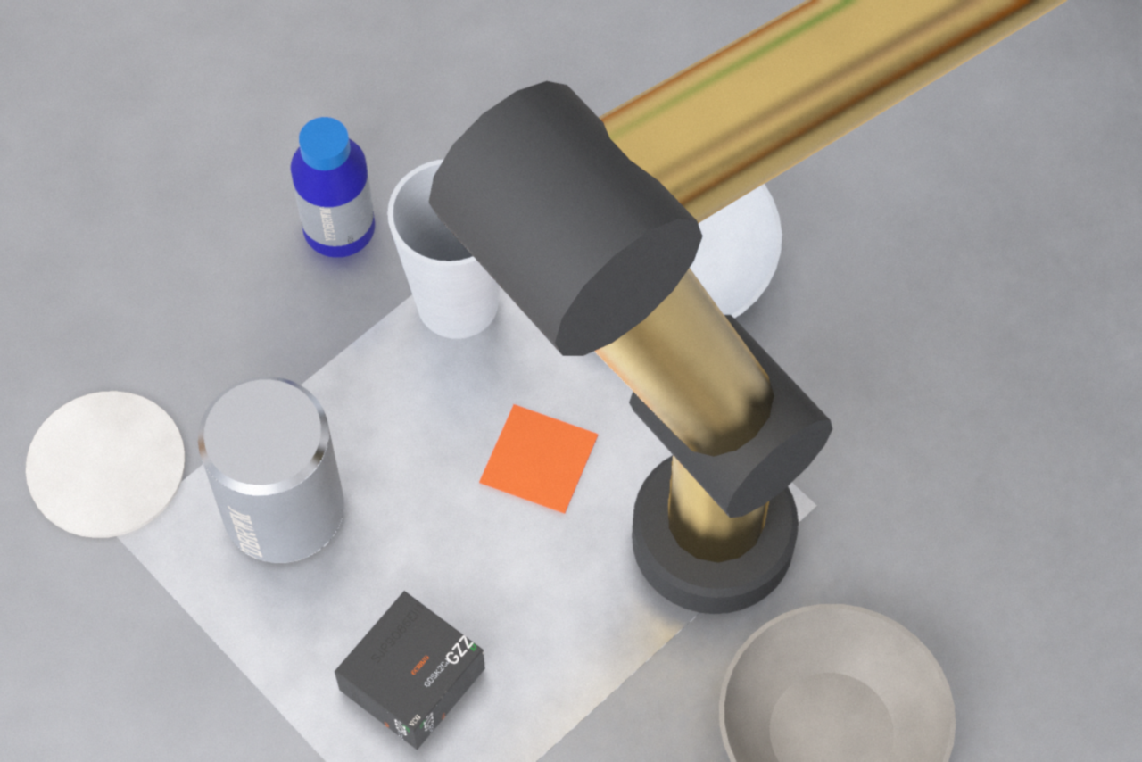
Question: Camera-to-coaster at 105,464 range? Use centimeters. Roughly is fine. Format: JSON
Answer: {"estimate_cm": 144}

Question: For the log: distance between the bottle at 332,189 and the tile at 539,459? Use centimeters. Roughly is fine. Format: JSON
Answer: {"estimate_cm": 21}

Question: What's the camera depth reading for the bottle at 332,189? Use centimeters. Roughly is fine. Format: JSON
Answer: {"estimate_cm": 144}

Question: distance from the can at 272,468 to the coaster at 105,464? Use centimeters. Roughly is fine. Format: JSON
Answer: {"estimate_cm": 17}

